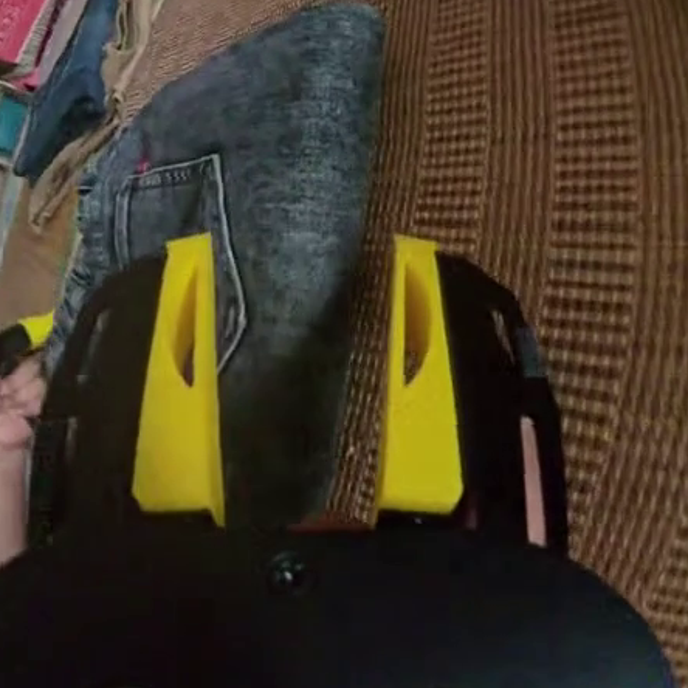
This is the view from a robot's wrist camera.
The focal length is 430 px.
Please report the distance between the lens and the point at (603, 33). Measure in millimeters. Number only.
132
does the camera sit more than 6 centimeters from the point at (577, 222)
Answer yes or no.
yes
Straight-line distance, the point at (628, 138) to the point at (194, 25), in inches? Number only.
19.1
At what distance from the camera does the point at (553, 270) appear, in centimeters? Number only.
15.1
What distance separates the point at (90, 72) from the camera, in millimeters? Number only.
448
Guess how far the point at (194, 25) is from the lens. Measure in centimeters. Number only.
39.7
